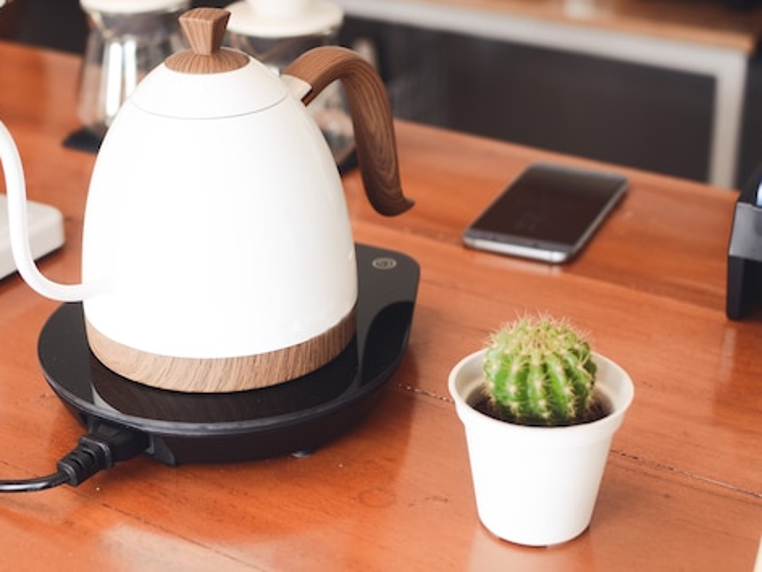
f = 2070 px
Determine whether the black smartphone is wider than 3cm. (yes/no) Yes.
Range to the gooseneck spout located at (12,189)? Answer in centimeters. 113.0cm.
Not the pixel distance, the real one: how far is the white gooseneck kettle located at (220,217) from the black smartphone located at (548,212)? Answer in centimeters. 39.1cm.
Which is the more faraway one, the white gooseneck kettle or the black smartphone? The black smartphone.
